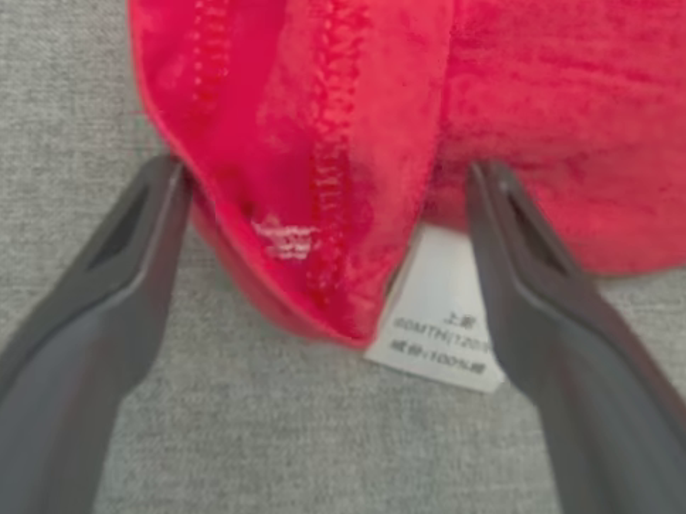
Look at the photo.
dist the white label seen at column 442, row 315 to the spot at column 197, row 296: 46 millimetres.
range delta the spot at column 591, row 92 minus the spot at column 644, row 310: -39 millimetres.
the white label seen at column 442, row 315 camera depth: 136 millimetres.
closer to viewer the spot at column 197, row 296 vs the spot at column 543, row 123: The spot at column 543, row 123.
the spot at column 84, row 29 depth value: 132 millimetres.
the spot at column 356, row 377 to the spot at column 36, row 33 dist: 92 millimetres.
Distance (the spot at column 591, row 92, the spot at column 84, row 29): 97 millimetres.
